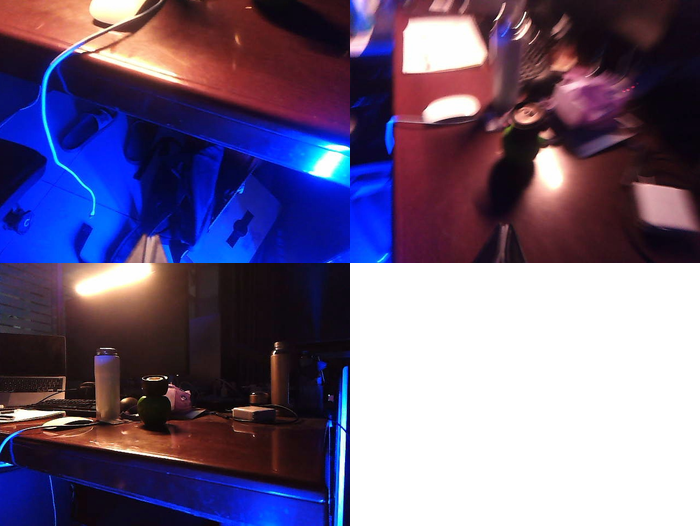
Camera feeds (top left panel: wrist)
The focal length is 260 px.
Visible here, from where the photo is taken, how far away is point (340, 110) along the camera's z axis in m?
0.24

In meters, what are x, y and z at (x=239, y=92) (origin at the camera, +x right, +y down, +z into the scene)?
(0.061, -0.037, 0.249)

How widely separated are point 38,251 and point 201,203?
0.62 metres

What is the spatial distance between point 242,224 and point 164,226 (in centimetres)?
22.1

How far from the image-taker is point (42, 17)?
12.13 inches

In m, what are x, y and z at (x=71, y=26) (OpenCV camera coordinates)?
(-0.116, -0.117, 0.300)

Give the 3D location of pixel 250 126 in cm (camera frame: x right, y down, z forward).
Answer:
(7.0, -0.5, 24.6)

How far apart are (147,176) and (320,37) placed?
88.6cm

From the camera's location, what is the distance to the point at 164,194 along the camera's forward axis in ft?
2.55

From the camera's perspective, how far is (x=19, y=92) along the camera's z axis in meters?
1.21

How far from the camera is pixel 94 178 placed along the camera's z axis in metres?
1.08

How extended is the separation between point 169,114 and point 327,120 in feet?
0.48

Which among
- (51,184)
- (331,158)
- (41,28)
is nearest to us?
(331,158)

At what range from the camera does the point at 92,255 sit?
90.4 cm

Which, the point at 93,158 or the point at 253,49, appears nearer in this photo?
the point at 253,49

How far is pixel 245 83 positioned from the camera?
25.8 centimetres

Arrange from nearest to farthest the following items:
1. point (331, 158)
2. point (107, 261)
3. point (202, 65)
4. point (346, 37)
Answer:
point (331, 158), point (202, 65), point (346, 37), point (107, 261)

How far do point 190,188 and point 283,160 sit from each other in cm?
43.8

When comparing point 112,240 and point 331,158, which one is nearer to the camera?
point 331,158

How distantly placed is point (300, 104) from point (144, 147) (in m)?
0.97

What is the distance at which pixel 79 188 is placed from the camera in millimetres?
1046

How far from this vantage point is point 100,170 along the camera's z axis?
3.619 feet

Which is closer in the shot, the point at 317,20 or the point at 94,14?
the point at 94,14
